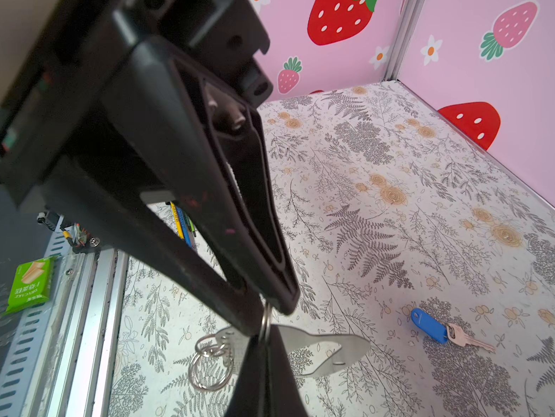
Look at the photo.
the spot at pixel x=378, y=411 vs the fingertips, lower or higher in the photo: lower
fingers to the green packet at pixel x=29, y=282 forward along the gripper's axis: 200 millimetres
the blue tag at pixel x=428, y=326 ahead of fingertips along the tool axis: 137 millimetres
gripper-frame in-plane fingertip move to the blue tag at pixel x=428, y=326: 206 millimetres to the right / 175 millimetres down
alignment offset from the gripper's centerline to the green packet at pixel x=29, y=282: 339 millimetres to the left / 162 millimetres down
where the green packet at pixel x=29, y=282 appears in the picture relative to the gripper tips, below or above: above
